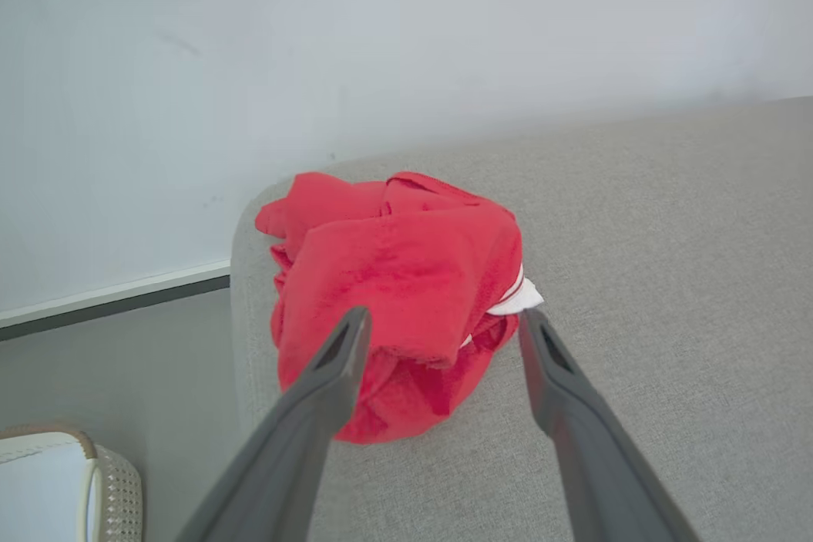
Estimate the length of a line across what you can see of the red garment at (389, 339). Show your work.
Physical span ≈ 17.8 cm
Opposite edges: (388, 180), (390, 439)
Apparent span = √((390 − 388)² + (439 − 180)²) = 259 px
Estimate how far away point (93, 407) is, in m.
0.584
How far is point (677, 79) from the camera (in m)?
0.604
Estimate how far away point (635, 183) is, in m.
0.404
